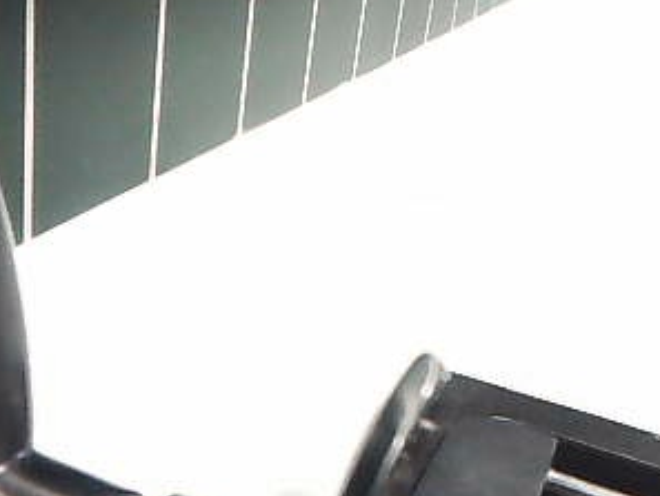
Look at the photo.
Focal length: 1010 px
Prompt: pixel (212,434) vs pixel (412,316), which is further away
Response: pixel (412,316)

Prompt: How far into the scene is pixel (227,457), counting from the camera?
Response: 33.0 cm

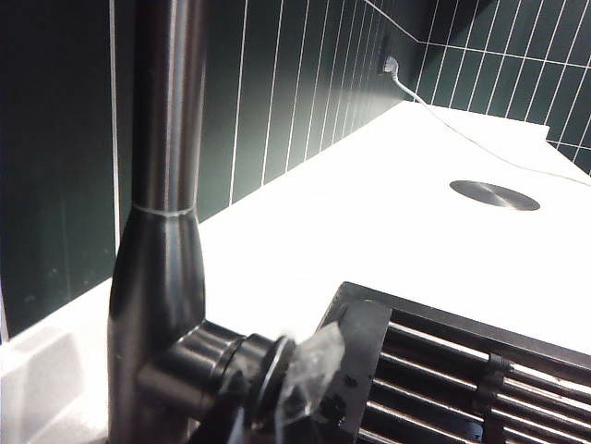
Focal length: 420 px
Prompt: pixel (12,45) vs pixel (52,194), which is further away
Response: pixel (52,194)

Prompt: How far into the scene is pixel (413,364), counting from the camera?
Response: 37.4 cm

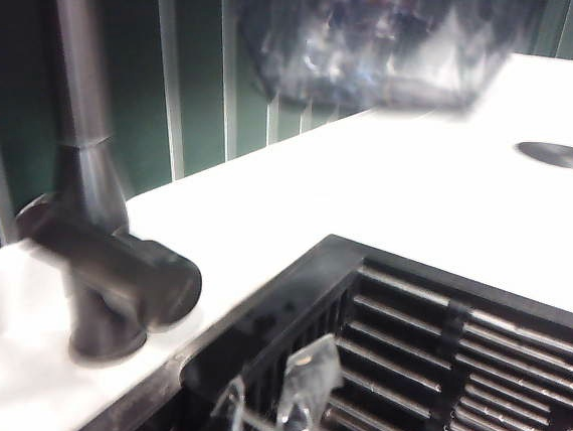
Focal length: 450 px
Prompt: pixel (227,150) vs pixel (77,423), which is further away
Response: pixel (227,150)

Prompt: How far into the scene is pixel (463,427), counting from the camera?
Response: 34.4 cm

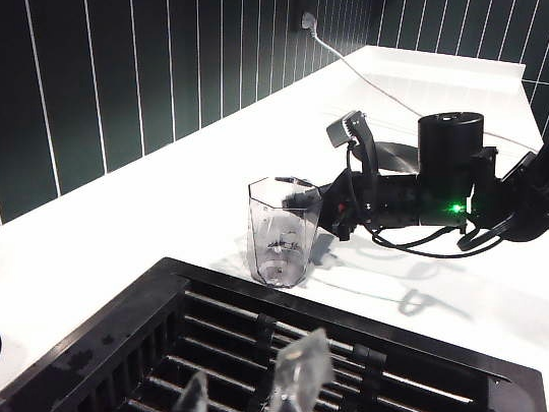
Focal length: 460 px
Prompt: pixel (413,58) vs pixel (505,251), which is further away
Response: pixel (413,58)

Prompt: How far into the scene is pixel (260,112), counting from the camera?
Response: 96.5 cm

